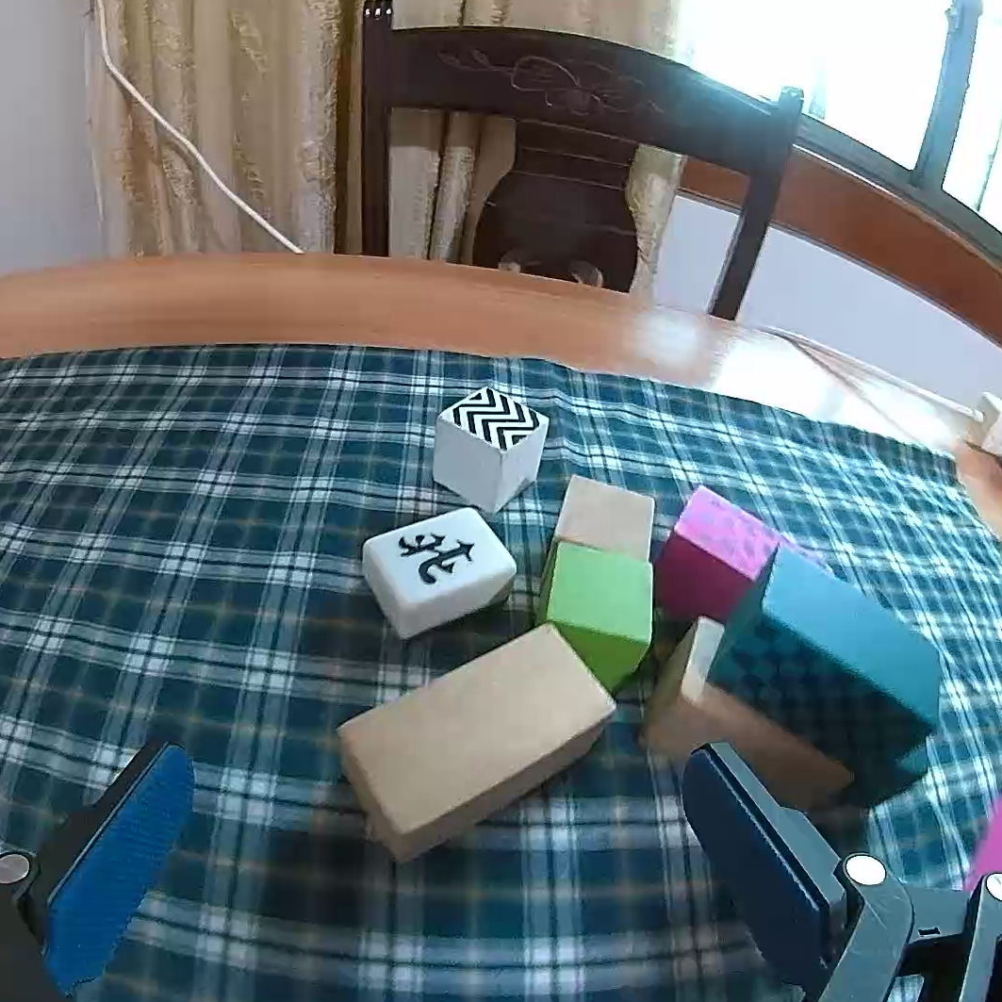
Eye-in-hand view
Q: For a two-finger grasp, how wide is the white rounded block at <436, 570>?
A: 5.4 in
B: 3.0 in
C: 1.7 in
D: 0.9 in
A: C
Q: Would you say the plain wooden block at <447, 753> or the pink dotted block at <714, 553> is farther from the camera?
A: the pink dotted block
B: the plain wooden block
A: A
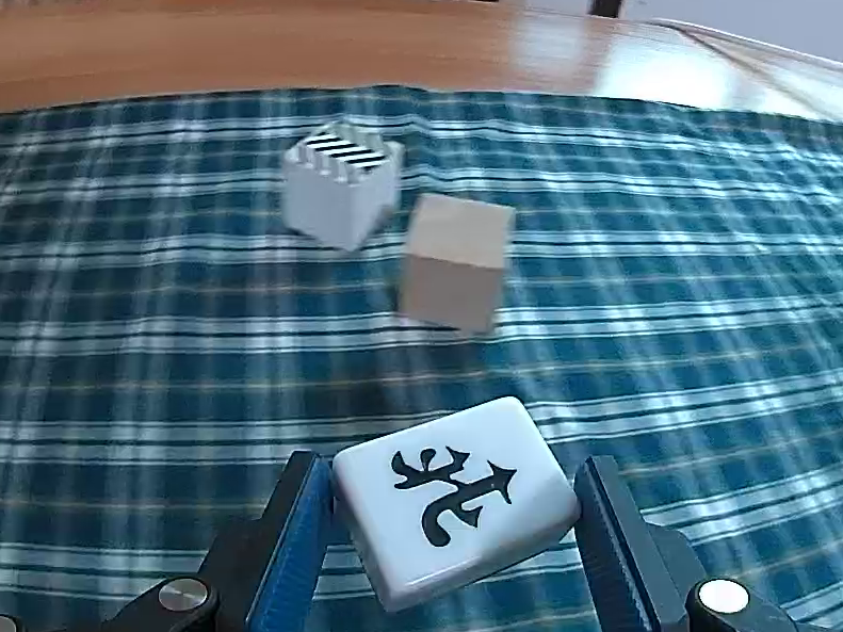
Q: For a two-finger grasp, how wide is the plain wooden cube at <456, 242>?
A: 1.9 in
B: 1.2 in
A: B
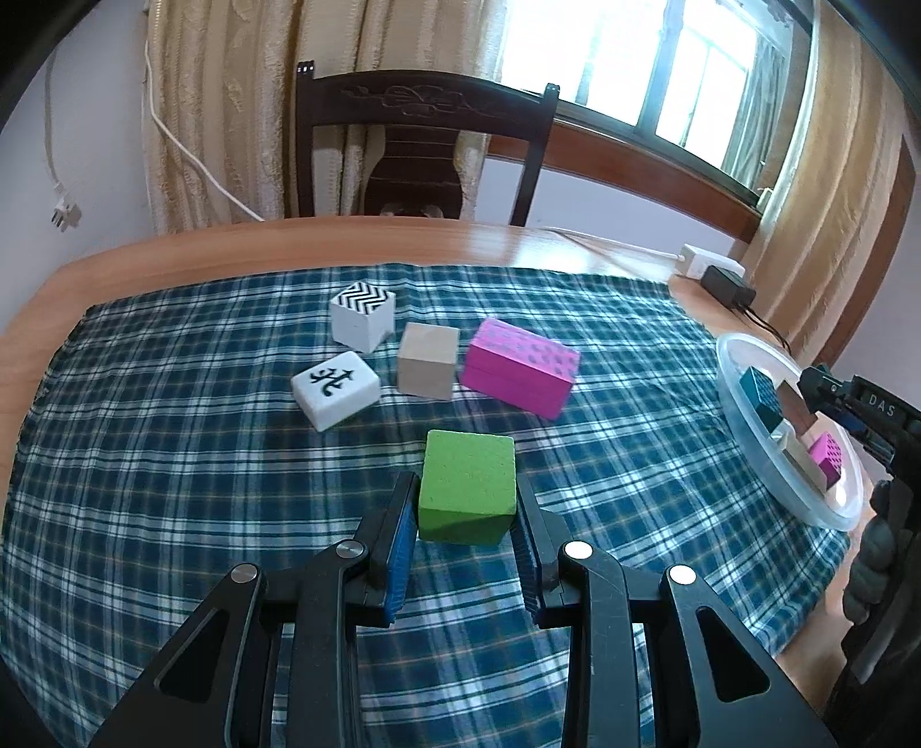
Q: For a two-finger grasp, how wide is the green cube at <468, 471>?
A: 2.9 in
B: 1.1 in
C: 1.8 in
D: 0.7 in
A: B
